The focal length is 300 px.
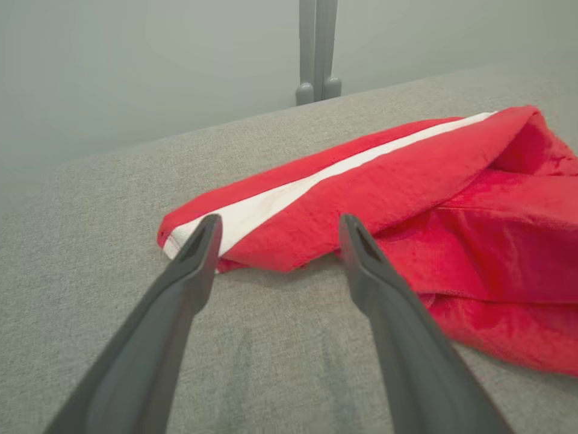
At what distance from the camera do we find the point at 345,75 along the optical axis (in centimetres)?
65.2

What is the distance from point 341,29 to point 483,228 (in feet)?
1.811

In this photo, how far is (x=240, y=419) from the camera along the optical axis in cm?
15.3

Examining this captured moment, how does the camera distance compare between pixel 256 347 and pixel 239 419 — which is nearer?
pixel 239 419

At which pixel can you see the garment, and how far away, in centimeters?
[428,199], 17.8 centimeters

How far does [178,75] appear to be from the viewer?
0.524m

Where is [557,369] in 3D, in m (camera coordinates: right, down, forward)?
(0.135, 0.077, 0.150)

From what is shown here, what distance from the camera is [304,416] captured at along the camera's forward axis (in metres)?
0.154

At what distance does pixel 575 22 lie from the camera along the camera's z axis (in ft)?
2.372

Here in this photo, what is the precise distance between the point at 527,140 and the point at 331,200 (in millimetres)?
139

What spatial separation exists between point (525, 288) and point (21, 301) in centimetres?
31.8

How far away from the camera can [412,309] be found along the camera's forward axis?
0.225ft

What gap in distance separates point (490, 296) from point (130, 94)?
23.77 inches

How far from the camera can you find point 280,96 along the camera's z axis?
630 millimetres

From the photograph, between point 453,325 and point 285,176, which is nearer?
point 453,325

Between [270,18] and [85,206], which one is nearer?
[85,206]

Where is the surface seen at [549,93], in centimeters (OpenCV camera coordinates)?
(30.4, -14.4, 34.2)

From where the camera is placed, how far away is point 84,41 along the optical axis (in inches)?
17.16
